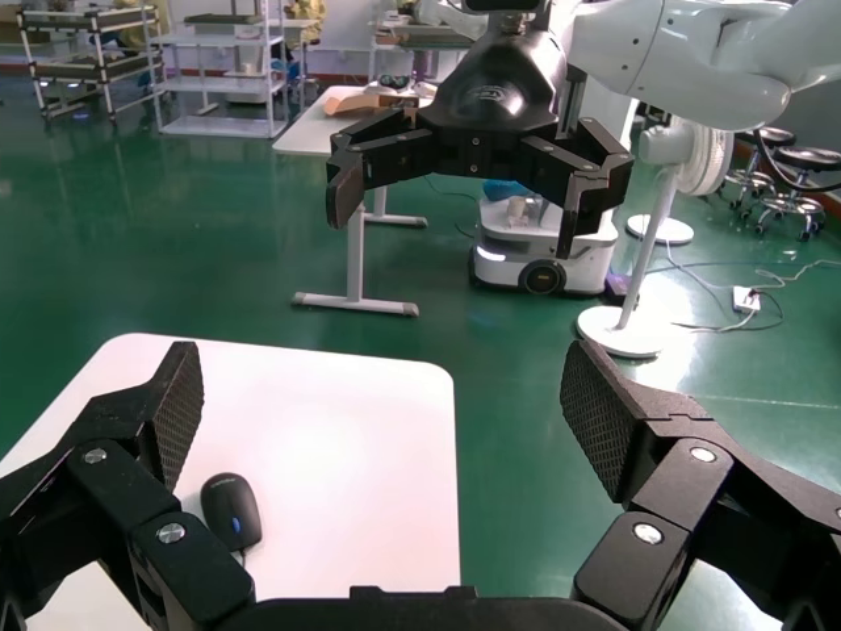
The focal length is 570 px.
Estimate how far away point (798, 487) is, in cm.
9.7
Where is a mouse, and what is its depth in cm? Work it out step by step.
Pixel: (230, 509)
Edges: (221, 473), (240, 550)
Apparent size = sqrt((240 - 221)^2 + (550 - 473)^2) = 79 px
Physical size ≈ 8.3 cm
Depth = focal length * physical size / apparent size = 570 * 8.3 / 79 = 59.9 cm
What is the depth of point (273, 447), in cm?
75.8
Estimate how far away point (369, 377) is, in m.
0.888
